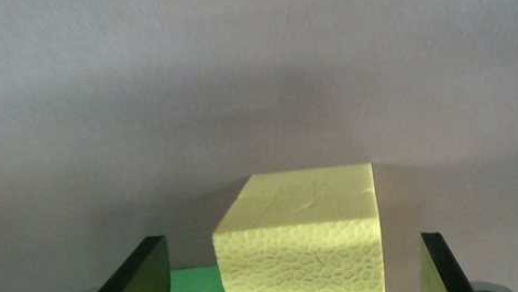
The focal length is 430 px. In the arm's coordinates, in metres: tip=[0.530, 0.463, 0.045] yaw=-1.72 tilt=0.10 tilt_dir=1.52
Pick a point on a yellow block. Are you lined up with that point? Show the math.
Yellow block: at (304, 261)
Spot straight below the gripper: (294, 241)
Offset right in the picture ≈ 0.007 m
Offset up in the picture ≈ 0.003 m
Picture right, in the arm's axes = (cos(yaw), sin(yaw)) = (cos(-1.72), sin(-1.72)) = (-0.149, -0.989)
Picture up, in the arm's axes = (-sin(yaw), cos(yaw)) = (0.989, -0.149)
Move = offset right × picture right + offset up × picture up = 0.007 × (-0.149, -0.989) + 0.003 × (0.989, -0.149) = (0.002, -0.007) m
New position = tip + move = (0.530, 0.463) + (0.002, -0.007) = (0.532, 0.456) m
Distance to move = √(0.002² + (-0.007)²) = 0.007 m
Lined up (within 0.02 m)? 0.007 < 0.02, so yes
